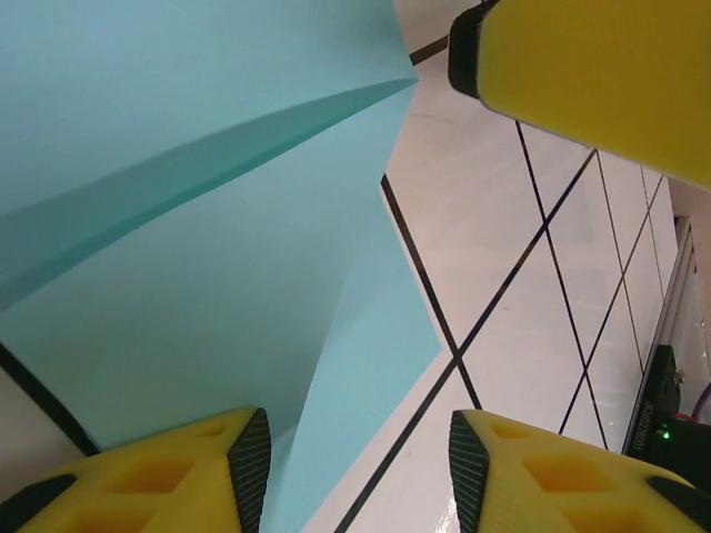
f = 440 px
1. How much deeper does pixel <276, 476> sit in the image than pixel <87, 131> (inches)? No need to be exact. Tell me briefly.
The front-to-back separation from pixel <87, 131> back to pixel <276, 476> is 1 inch.
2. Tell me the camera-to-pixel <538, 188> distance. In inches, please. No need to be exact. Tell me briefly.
Seen from the camera, pixel <538, 188> lies at a depth of 9 inches.
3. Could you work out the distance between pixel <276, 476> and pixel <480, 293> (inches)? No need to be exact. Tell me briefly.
A string stretched from pixel <276, 476> to pixel <480, 293> would measure 4 inches.
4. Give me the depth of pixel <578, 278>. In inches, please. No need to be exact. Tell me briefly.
Pixel <578, 278> appears at a camera distance of 10 inches.
